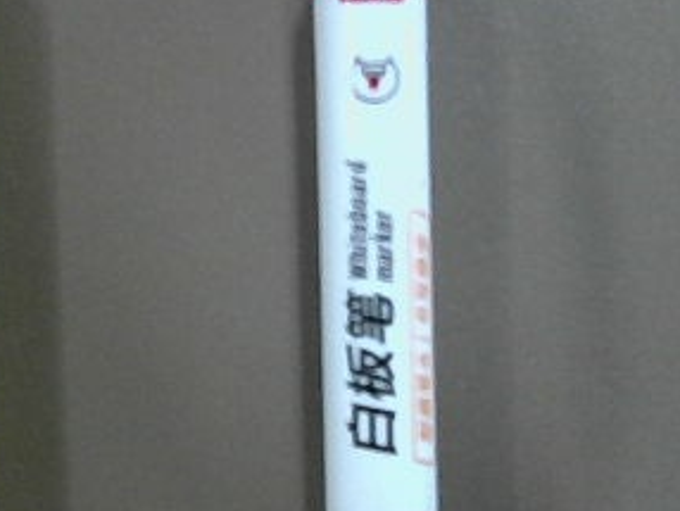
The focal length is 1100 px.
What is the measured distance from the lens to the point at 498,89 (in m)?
0.163

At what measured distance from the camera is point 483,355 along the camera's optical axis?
0.525 feet

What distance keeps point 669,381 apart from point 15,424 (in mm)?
94

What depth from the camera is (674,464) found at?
0.159 meters

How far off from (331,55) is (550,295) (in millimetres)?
47

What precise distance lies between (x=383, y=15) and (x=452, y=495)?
6.8cm

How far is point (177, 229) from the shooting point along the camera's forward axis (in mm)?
161

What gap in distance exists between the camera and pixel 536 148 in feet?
0.533

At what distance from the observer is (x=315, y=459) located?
0.158m

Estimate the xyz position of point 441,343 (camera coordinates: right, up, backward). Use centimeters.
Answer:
(1.5, -1.3, -16.0)

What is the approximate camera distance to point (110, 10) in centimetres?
16.3

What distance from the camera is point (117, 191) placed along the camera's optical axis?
0.528 feet

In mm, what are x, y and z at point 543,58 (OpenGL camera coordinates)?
(30, 29, -164)

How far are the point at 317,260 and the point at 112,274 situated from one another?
30 mm

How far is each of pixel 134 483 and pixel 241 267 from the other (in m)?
0.035

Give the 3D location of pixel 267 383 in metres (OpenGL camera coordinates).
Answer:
(-0.010, -0.019, -0.159)

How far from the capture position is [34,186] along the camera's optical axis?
0.161m
